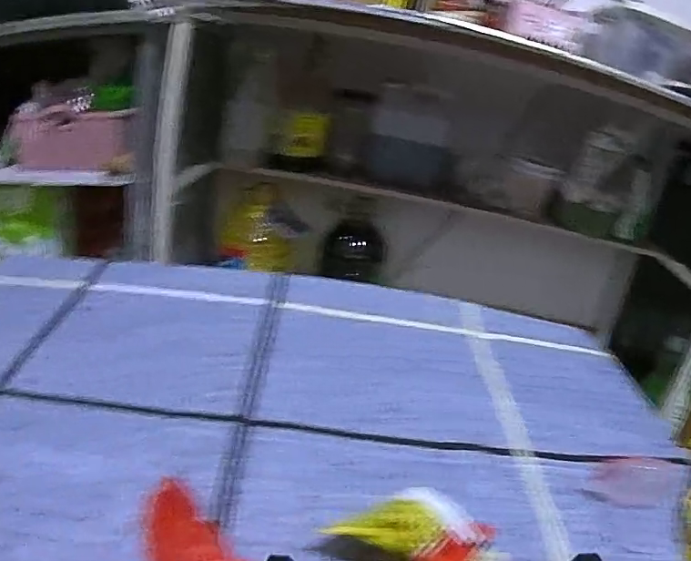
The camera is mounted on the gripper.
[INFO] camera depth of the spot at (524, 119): 1.232 metres
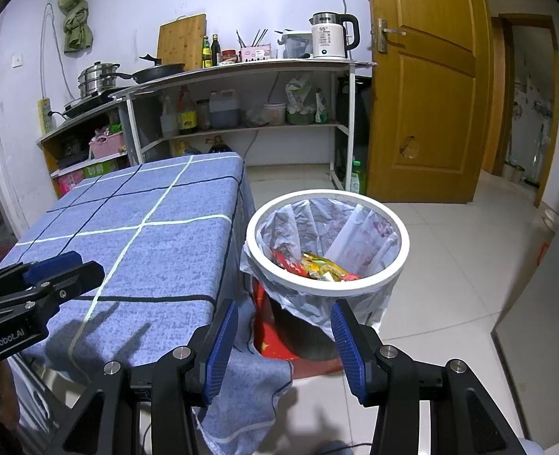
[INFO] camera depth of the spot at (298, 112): 1.179 metres
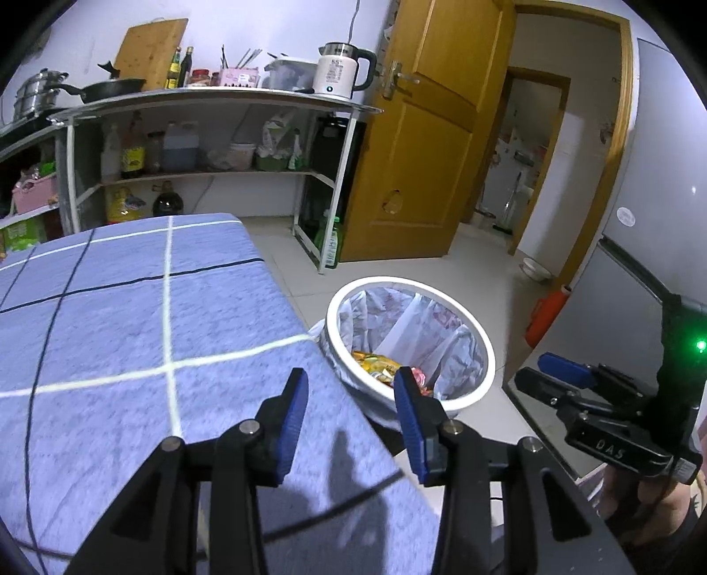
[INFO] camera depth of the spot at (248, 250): 0.377 metres
